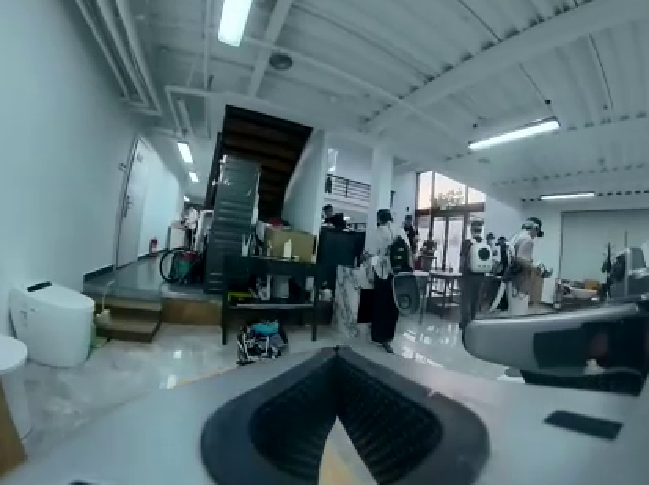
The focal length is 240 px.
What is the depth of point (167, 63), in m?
2.010
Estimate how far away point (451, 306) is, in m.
4.224
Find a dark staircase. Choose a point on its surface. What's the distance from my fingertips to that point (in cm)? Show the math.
Where the fingertips would meet: pixel (349, 348), depth ≈ 11.0 cm
Dark staircase: pixel (274, 157), depth ≈ 372.8 cm
Forward = object depth − fingertip depth = 372.8 − 11.0 = 361.8 cm
Right of the fingertips ≈ -96.1 cm
Down from the fingertips ≈ -137.4 cm
Straight-line distance = √(forward² + right² + down²) = √(361.8² + (-96.1)² + (-137.4)²) = 398.8 cm
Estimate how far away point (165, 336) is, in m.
1.893
